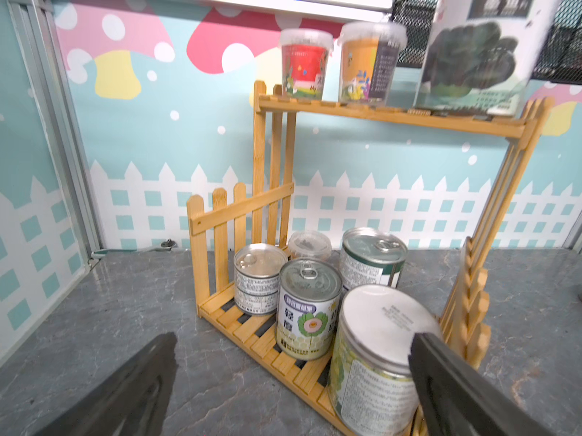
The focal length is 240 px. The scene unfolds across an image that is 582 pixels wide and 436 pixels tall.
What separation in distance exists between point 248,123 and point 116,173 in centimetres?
26.1

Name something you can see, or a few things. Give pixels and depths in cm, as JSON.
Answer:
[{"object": "diagonally set shelf", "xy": [391, 114], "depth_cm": 23.3}]

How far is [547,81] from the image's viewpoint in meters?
0.342

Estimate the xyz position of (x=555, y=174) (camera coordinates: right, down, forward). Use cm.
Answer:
(66.1, -10.2, 60.4)

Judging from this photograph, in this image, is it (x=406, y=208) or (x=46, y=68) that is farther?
(x=406, y=208)

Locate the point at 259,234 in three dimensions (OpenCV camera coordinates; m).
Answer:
(-0.053, 0.026, 0.409)

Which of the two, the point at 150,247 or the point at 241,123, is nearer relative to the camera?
the point at 241,123

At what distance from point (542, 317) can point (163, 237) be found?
70.7 centimetres

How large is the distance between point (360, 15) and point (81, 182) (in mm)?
550

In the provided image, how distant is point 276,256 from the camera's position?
1.185 feet

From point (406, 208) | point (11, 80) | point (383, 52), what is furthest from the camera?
point (406, 208)

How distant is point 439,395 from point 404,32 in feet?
0.917

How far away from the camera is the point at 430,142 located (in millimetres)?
524

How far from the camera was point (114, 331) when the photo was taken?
0.321 meters

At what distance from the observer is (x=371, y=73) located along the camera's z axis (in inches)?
9.40

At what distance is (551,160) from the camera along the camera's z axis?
587mm

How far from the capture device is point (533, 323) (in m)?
0.398

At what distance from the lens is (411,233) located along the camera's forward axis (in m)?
0.610
